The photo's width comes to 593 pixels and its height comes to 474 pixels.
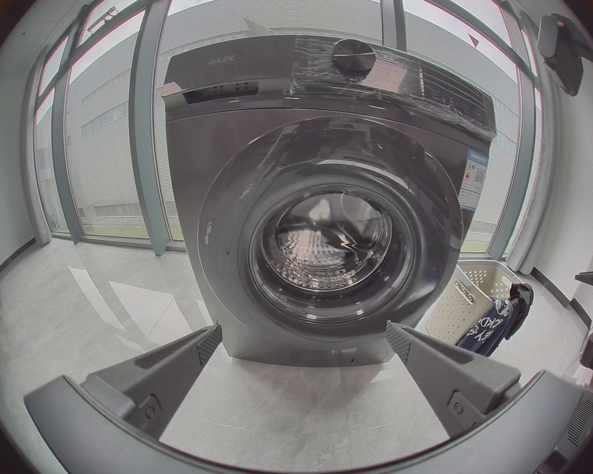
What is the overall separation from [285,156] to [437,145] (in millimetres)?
240

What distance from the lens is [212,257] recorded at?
0.287 m

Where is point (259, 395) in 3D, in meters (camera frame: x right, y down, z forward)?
(-0.121, 0.510, 0.433)

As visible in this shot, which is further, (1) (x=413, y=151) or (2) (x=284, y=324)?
(2) (x=284, y=324)

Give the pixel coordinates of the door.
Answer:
[326, 250]

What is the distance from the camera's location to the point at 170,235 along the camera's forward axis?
1.181 meters

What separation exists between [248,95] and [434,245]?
37.7cm

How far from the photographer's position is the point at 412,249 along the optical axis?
288 mm

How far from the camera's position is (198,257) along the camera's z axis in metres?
0.333

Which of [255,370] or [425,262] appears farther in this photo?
[255,370]

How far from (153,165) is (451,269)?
1520mm

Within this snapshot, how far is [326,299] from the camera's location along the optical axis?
42.6 cm

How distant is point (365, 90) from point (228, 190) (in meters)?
0.235

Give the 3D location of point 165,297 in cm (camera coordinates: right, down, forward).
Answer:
(-69.6, 32.0, 76.7)

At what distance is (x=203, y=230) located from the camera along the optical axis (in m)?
0.263

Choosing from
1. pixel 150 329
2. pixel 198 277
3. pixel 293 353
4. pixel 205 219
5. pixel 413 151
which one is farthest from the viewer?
pixel 150 329

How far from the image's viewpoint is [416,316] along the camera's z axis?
0.317 meters

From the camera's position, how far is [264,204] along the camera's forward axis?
0.864 feet
